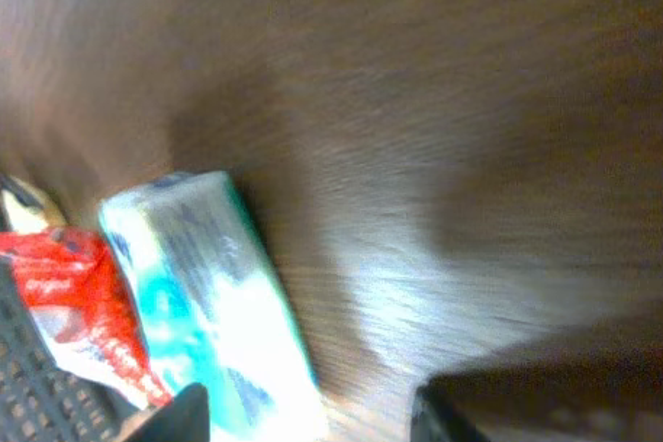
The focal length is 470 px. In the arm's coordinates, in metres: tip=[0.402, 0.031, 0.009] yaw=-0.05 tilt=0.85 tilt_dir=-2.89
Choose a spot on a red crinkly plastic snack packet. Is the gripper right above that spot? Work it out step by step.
Red crinkly plastic snack packet: at (67, 274)
Where the gripper would land: (361, 365)
Offset right in the image: about -0.204 m
Offset up in the image: about -0.098 m (as if seen from straight overhead; perspective puts the point's pixel above the landing spot)
Image right, in the arm's axes = (cos(yaw), sin(yaw)) = (cos(-0.05), sin(-0.05)) = (0.999, -0.050)
Image up, in the arm's axes = (-sin(yaw), cos(yaw)) = (0.050, 0.999)
Move = offset right * image right + offset up * image up = -0.204 * (0.999, -0.050) + (-0.098) * (0.050, 0.999) = (-0.209, -0.088) m
Target = tip + move = (0.402, 0.031) + (-0.209, -0.088) = (0.193, -0.057) m
Distance to move = sqrt((-0.209)^2 + (-0.088)^2) = 0.227 m
Lined up (within 0.02 m)? 0.227 >= 0.02, so no
